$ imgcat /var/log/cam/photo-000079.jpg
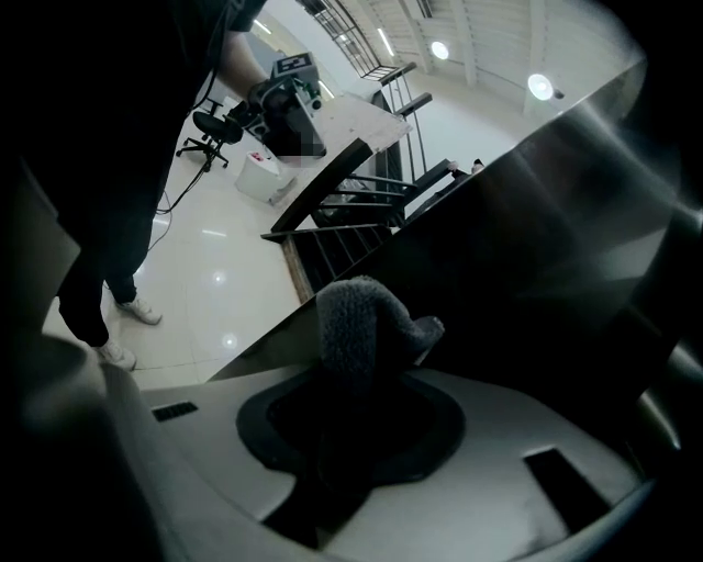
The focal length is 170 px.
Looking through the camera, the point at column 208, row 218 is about 3.5 feet away.
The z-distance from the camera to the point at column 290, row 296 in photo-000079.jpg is 4.4 feet.
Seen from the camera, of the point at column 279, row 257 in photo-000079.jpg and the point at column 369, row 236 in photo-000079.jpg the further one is the point at column 369, row 236 in photo-000079.jpg.
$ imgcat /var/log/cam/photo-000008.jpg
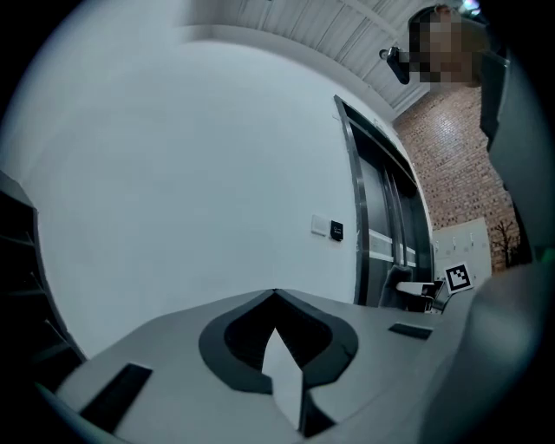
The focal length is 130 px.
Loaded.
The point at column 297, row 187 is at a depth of 1.4 feet.
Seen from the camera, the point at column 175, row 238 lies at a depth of 0.9 feet.
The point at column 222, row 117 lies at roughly 1.3 feet from the camera.
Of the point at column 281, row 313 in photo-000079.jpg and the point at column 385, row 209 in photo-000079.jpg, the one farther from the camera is the point at column 385, row 209 in photo-000079.jpg.
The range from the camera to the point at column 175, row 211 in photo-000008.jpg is 0.9 feet.
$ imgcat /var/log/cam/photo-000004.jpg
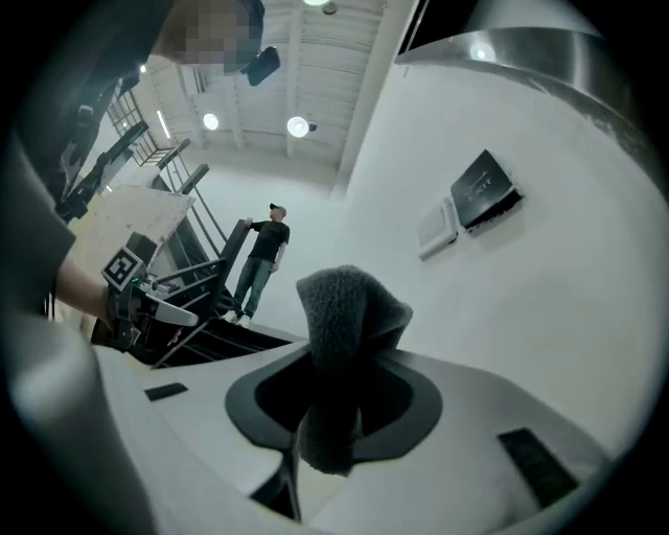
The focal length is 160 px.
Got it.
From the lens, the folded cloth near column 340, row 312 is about 0.3 feet away.
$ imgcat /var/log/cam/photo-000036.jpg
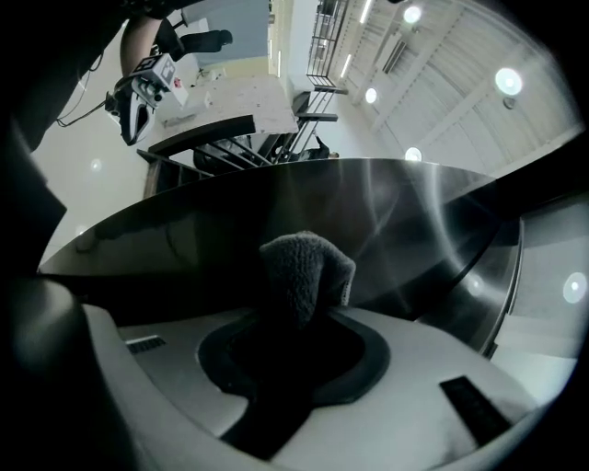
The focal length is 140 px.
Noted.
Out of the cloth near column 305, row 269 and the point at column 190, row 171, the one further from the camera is the point at column 190, row 171.
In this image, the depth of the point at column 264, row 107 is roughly 4.7 feet.
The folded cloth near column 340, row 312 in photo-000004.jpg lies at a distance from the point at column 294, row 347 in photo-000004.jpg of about 0.1 feet.
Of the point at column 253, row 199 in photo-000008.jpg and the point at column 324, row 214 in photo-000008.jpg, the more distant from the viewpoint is the point at column 324, row 214 in photo-000008.jpg.
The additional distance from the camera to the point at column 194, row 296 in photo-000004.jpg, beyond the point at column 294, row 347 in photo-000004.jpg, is 4.1 feet.
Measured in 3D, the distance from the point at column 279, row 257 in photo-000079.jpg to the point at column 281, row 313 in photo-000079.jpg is 1.9 feet.
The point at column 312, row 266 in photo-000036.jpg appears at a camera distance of 0.3 feet.
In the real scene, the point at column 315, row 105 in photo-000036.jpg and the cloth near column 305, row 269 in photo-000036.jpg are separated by 15.0 feet, point to point.
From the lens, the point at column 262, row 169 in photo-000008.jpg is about 1.3 feet away.
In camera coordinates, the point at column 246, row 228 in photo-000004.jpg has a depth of 6.0 feet.
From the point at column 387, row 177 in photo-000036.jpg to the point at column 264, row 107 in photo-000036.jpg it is 6.8 feet.
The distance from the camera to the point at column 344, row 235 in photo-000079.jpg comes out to 6.3 feet.
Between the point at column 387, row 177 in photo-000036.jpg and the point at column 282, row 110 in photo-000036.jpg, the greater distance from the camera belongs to the point at column 282, row 110 in photo-000036.jpg.
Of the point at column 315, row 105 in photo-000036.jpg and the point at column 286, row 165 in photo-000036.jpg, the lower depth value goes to the point at column 286, row 165 in photo-000036.jpg.
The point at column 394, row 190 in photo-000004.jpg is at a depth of 1.4 feet.
